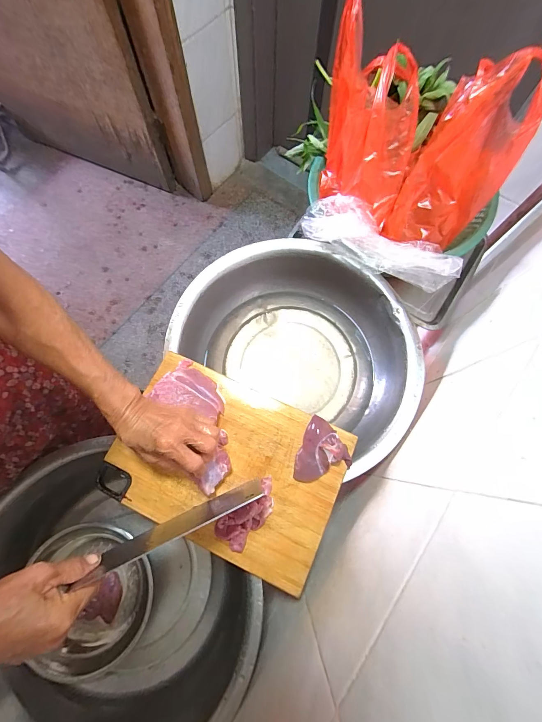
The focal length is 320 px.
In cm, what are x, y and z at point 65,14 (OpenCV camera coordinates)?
(-62.8, -105.7, 96.3)

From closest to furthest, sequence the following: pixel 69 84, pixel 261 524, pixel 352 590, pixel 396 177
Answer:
pixel 352 590 < pixel 261 524 < pixel 396 177 < pixel 69 84

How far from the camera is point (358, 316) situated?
0.638 m

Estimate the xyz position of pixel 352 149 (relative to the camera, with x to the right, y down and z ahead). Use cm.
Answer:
(14.3, -37.2, 55.5)

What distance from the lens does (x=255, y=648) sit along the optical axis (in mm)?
408

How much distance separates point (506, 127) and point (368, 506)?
58.4 cm

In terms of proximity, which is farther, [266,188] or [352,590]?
[266,188]

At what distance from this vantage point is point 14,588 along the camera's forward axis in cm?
27.7

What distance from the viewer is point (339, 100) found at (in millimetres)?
525

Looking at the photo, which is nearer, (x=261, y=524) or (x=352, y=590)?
(x=352, y=590)

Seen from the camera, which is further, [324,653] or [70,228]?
[70,228]

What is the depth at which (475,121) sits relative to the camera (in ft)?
1.563

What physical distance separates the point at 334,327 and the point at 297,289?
0.110 metres

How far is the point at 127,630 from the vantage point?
1.624ft

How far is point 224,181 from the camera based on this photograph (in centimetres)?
140.4

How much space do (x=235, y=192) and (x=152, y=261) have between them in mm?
478

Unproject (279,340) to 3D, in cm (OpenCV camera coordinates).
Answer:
(1.7, -4.3, 65.9)

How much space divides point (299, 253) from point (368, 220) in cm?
13.7

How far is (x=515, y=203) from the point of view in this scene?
2.512ft

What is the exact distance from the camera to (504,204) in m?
0.782

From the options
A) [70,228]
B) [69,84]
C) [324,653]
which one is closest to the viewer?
[324,653]

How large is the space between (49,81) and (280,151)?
2.965ft

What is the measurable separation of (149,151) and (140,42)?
1.140 feet
